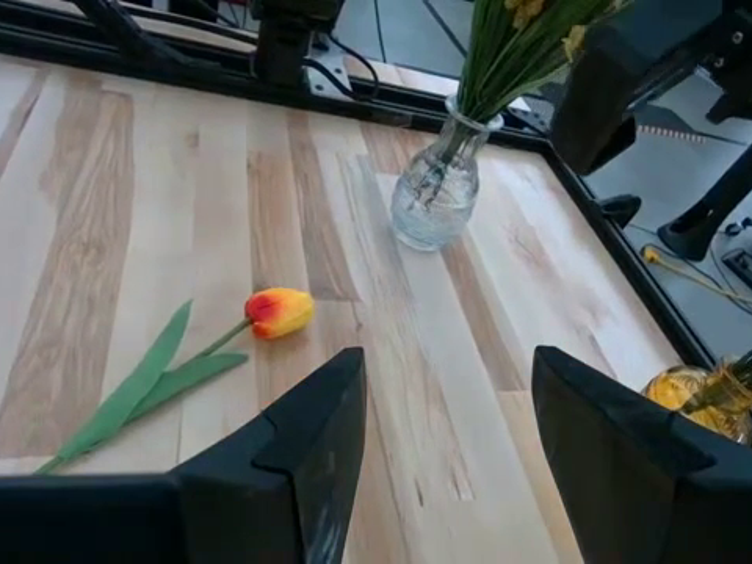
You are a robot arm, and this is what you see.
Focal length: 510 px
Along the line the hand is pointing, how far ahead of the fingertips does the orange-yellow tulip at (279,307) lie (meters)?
0.222
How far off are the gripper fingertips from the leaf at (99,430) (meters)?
0.250
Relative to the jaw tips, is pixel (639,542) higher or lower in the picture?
lower
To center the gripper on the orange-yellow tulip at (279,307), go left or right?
left
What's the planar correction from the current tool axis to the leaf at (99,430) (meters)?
left 0.177 / down 0.116
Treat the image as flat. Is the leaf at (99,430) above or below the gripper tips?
below
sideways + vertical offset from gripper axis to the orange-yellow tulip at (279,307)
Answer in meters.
left 0.096 / down 0.082
